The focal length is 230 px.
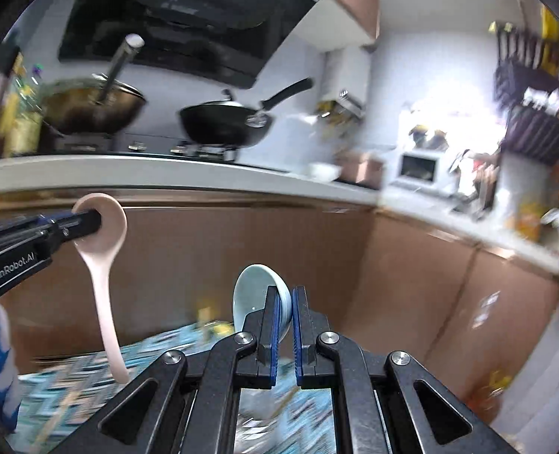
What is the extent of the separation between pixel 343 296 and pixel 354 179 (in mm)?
660

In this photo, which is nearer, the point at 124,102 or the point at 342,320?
the point at 124,102

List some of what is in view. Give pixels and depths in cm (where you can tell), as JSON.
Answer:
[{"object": "zigzag cloth", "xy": [75, 375]}, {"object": "pink spoon", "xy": [103, 248], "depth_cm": 13.8}]

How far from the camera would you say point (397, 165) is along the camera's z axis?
1.294 m

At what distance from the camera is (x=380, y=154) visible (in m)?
1.384

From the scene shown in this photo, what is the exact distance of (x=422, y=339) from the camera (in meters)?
0.717

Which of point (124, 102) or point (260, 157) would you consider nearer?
point (124, 102)

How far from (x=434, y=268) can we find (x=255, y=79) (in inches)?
42.51

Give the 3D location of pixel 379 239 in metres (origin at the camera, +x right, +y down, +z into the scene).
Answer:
(0.411, 0.048, 0.882)

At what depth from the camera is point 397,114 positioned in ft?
4.186

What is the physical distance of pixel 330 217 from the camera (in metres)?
0.680

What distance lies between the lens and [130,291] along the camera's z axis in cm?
34.1

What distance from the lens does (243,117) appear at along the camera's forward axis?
0.570 meters

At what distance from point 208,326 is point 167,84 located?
883 mm

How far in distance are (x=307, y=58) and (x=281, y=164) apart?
2.290 feet

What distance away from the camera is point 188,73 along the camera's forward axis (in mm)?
747

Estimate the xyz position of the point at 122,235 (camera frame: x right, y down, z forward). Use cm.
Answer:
(-12.1, 0.6, 14.7)

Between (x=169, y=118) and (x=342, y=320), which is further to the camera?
(x=342, y=320)
